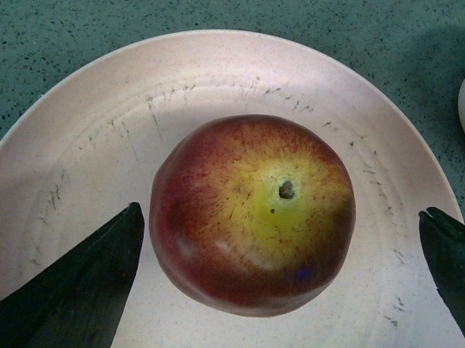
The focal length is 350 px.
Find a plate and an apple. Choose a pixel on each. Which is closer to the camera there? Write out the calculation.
Plate: at (84, 153), depth ~ 17.6 cm
Apple: at (251, 217), depth ~ 10.5 cm
Depths: 10.5 < 17.6
Closer to the camera: apple
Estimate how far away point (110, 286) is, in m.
0.082
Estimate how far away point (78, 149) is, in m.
0.175
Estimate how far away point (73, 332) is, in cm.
6.9
